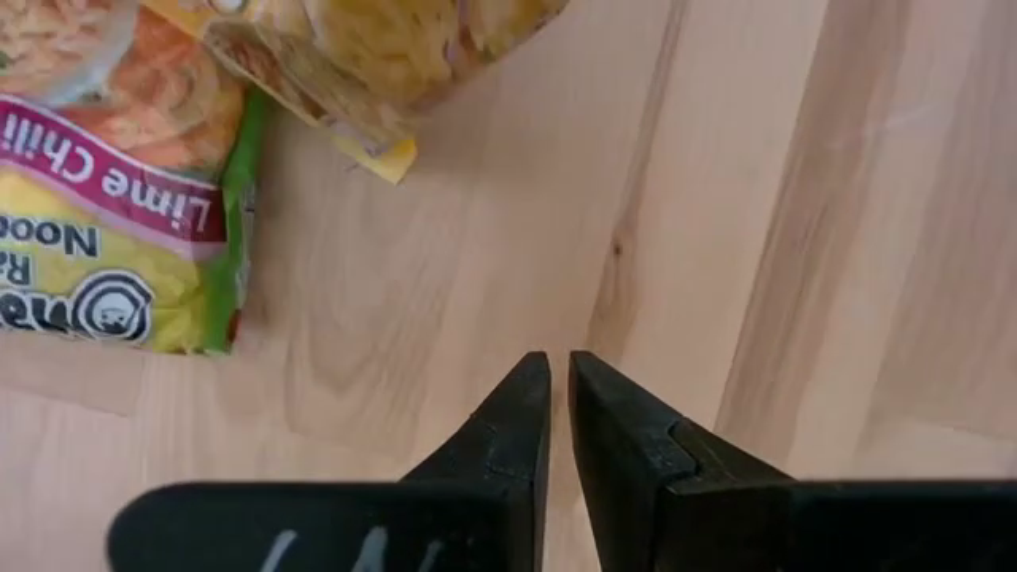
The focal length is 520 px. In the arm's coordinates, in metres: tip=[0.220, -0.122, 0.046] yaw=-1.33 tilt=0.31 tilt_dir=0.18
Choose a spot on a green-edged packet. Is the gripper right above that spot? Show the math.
Green-edged packet: at (110, 207)
Where the gripper would land: (541, 345)
Gap right in the image ~ -0.115 m
Gap up in the image ~ 0.041 m
Image right, in the arm's axes = (cos(yaw), sin(yaw)) = (cos(-1.33), sin(-1.33)) = (0.238, -0.971)
Image up, in the arm's axes = (-sin(yaw), cos(yaw)) = (0.971, 0.238)
Move = gap right * image right + gap up * image up = -0.115 * (0.238, -0.971) + 0.041 * (0.971, 0.238) = (0.012, 0.121) m
New position = tip + move = (0.220, -0.122) + (0.012, 0.121) = (0.232, -0.001) m
Distance to move = sqrt(0.012**2 + 0.121**2) = 0.122 m
Lined up (within 0.02 m)? 0.122 >= 0.02, so no
